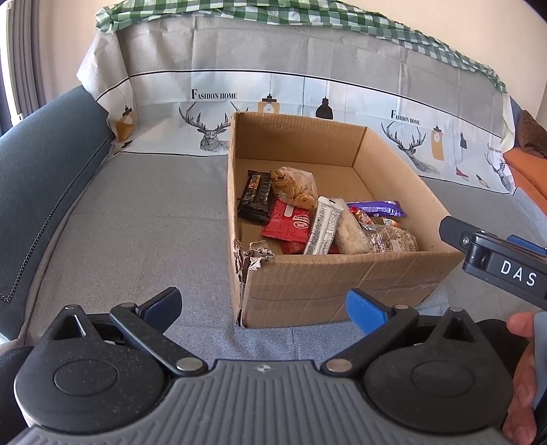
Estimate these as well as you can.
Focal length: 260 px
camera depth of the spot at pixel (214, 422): 4.0 cm
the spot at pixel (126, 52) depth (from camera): 49.1 cm
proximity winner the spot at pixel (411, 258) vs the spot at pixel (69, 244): the spot at pixel (411, 258)
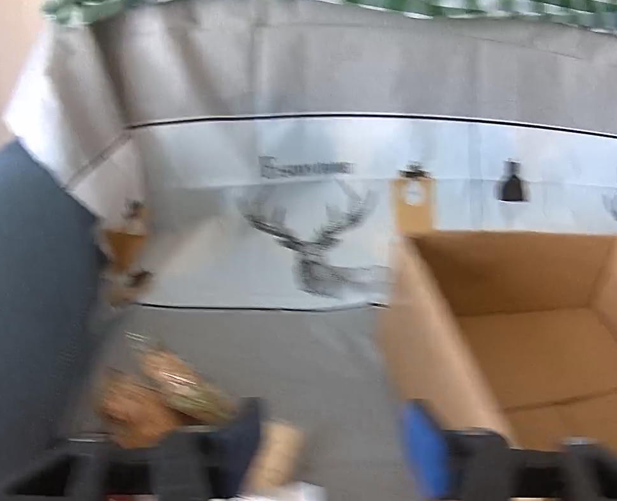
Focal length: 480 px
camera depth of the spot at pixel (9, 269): 34.0 cm
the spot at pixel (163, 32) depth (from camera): 55.3 cm
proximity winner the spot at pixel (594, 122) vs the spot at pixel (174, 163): the spot at pixel (174, 163)
